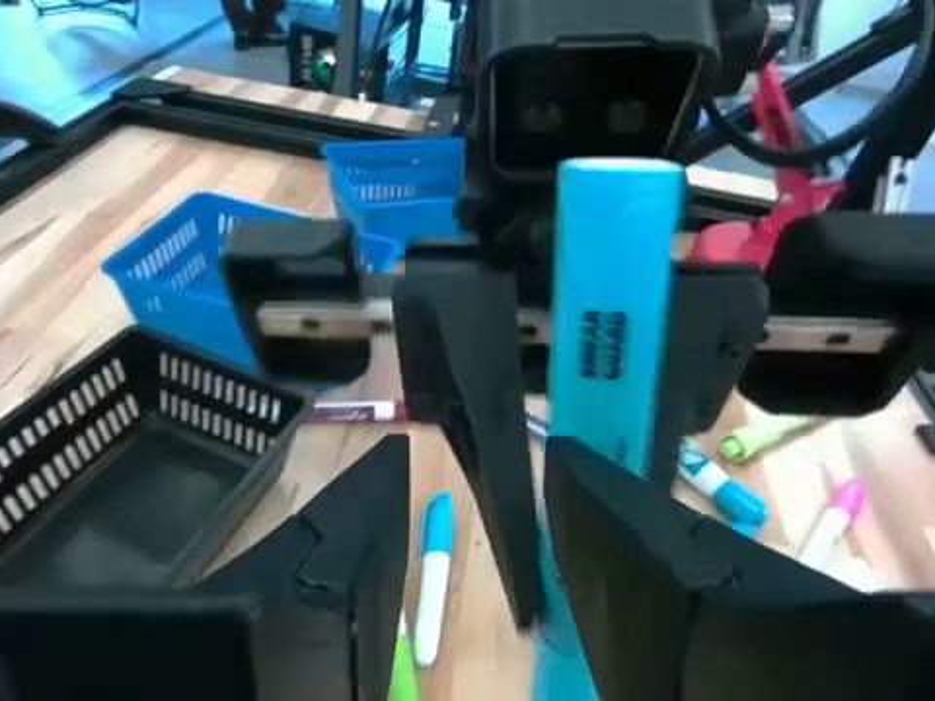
Input: Which direction, right or left, do you sweep the green marker at column 756, row 437 to get it farther from the gripper, as the camera sees it?
Output: Right
Input: Hand placement for shoving the green marker at column 756, row 437 away from the gripper: left or right side of it, from the camera's view?
Output: Left
